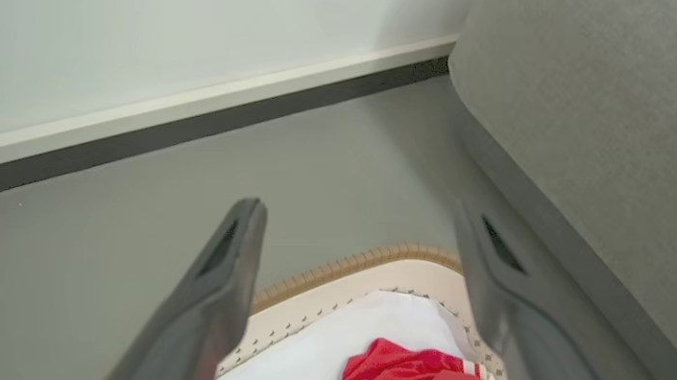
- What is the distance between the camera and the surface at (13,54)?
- 14.6 inches
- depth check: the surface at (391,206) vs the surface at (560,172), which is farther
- The surface at (391,206)
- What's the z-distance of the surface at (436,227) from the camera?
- 21.1 inches
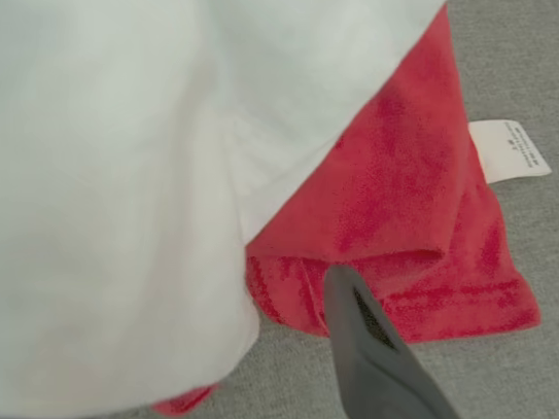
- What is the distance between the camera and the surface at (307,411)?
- 6.2 inches
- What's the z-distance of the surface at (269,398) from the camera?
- 6.1 inches
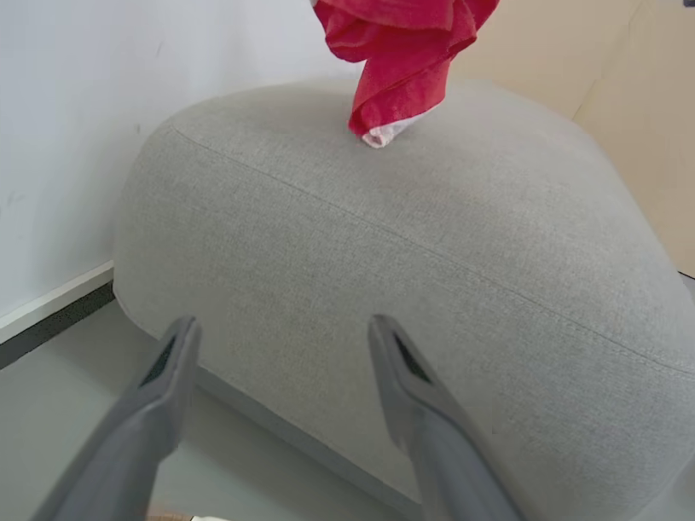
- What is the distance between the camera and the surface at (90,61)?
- 15.9 inches
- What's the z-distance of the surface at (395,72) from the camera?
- 14.5 inches
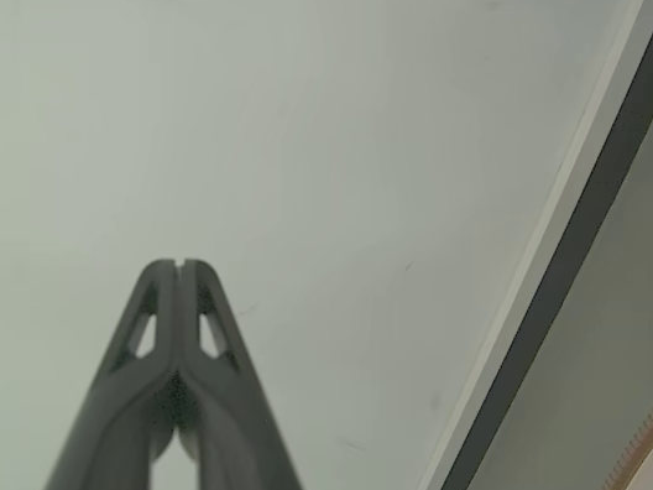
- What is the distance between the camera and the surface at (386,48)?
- 21.9 inches
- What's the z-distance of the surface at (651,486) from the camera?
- 19.4 inches
